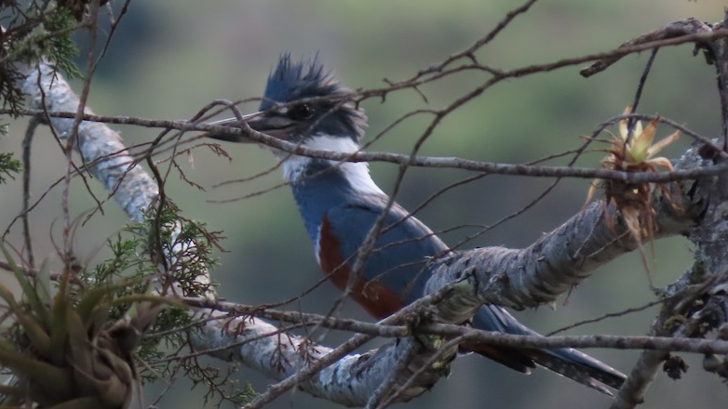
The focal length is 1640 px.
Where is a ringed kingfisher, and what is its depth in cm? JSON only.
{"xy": [370, 208], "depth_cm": 126.2}
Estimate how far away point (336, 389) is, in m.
0.944
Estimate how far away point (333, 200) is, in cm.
127.5
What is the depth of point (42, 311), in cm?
62.1
